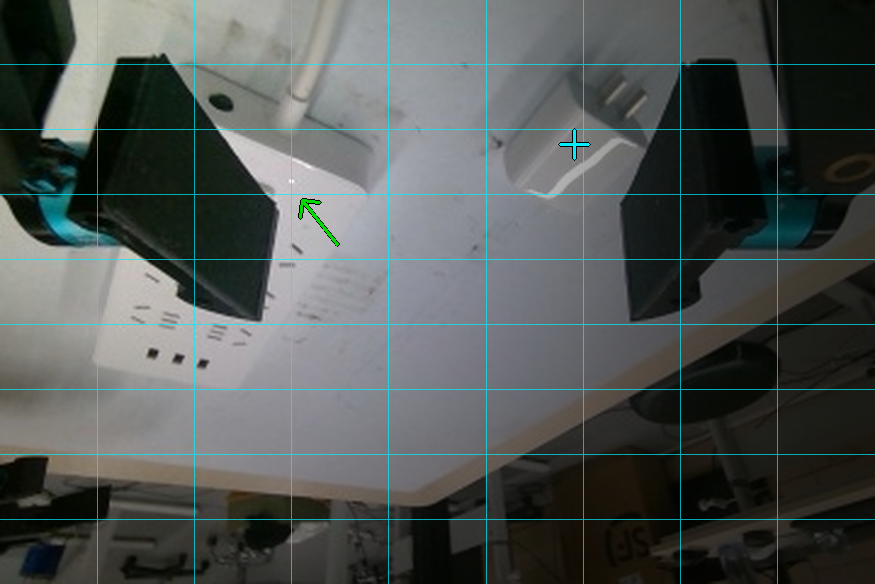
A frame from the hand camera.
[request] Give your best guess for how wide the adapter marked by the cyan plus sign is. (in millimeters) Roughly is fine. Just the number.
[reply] 61
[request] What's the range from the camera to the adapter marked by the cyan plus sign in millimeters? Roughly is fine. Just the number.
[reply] 228
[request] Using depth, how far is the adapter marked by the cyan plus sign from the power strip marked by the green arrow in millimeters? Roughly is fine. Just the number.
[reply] 122
